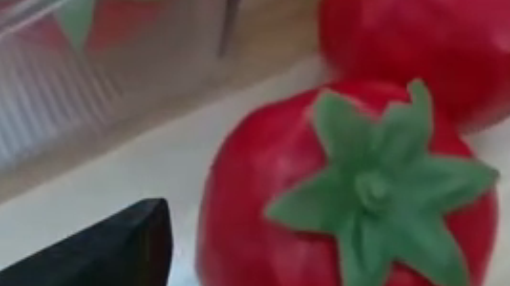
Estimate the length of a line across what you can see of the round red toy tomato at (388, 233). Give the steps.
True size ~ 6.0 cm
Edges: (199, 233), (495, 233)
Size in pixels = 495 - 199 = 296 px
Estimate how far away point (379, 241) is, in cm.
11.5
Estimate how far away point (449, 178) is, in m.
0.122
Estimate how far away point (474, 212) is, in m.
0.123
